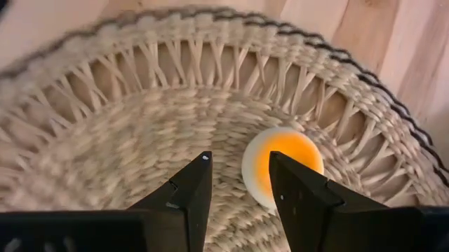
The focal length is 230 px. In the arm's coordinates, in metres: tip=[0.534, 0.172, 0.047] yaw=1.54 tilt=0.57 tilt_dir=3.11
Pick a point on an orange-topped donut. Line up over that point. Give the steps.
Orange-topped donut: pixel (290, 145)
Going straight down, the gripper lands at: (240, 165)
Error right in the picture ≈ 0.030 m
Error up in the picture ≈ 0.012 m
Picture right, in the arm's axes = (cos(yaw), sin(yaw)) = (cos(1.54), sin(1.54)) = (0.031, 1.000)
Picture up, in the arm's axes = (-sin(yaw), cos(yaw)) = (-1.000, 0.031)
Move = error right × picture right + error up × picture up = 0.030 × (0.031, 1.000) + 0.012 × (-1.000, 0.031) = (-0.011, 0.030) m
Target = tip + move = (0.534, 0.172) + (-0.011, 0.030) = (0.523, 0.202) m
Distance to move = √((-0.011)² + 0.030²) = 0.032 m
Already lined up (within 0.02 m)? 0.032 ≥ 0.02, so no
